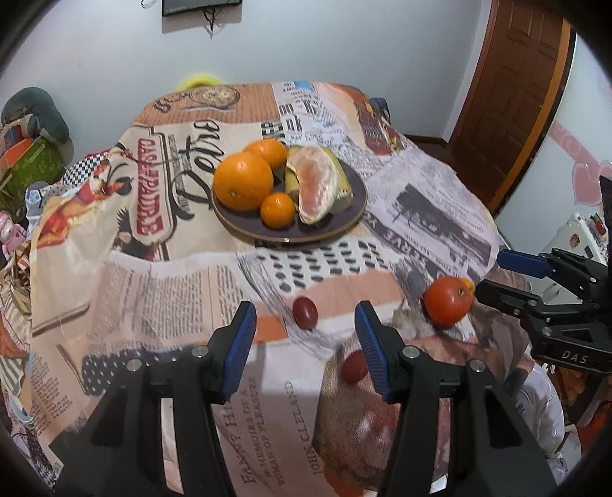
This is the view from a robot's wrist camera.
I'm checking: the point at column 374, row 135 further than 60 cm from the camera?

no

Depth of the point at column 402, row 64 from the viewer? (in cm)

Its depth is about 119.1 cm.

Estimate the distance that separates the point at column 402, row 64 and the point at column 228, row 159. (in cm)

~171.5 cm

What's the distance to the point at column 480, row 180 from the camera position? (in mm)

1594 mm or so.

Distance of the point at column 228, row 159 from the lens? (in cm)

Maybe 22.9 cm.

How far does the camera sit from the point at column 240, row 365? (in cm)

I'd say 8.3 cm.

